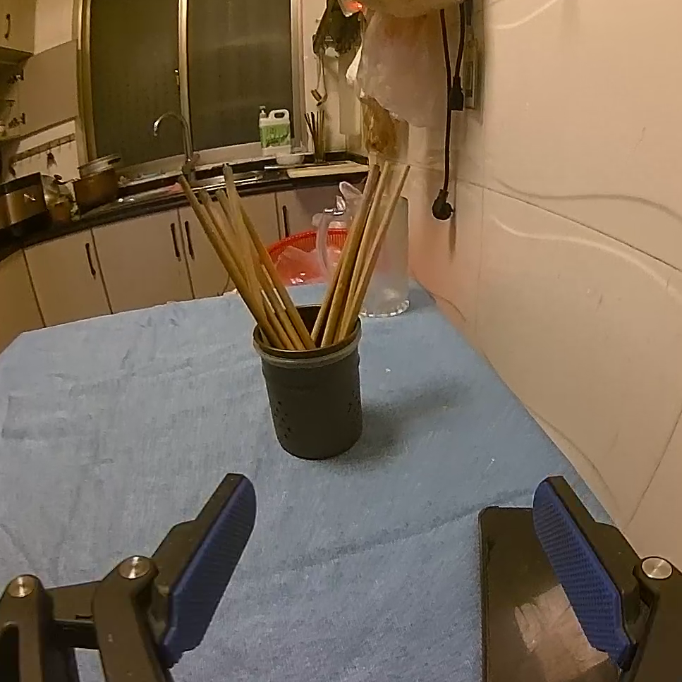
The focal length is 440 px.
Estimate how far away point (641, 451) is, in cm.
36.3
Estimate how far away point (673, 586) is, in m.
0.06
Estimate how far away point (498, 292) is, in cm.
63.8
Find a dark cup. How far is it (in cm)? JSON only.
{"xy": [311, 387], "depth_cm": 30.0}
